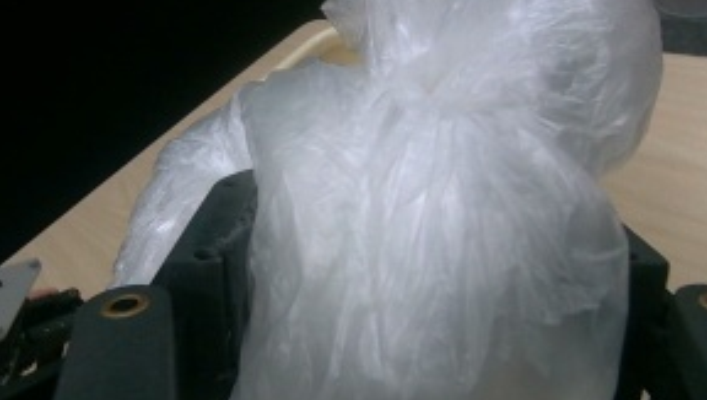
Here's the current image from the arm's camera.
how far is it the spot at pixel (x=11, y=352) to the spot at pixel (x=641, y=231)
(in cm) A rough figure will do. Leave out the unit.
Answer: 40
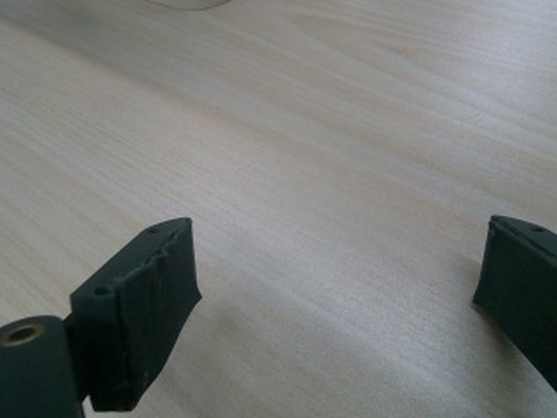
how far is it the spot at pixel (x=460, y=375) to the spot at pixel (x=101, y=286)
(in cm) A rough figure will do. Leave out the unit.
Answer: 8
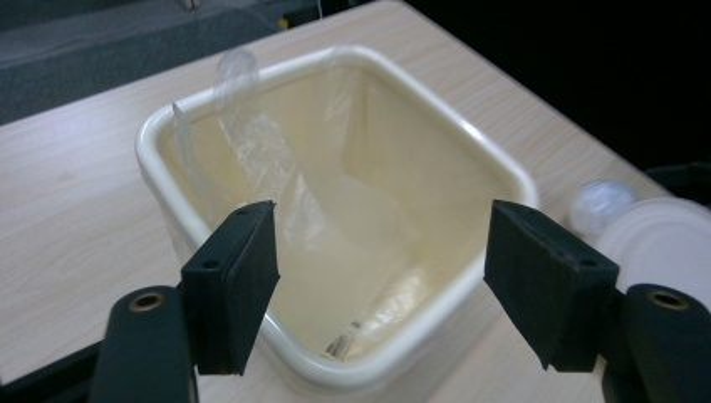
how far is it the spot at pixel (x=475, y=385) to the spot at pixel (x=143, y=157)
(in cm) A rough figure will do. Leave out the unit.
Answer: 27
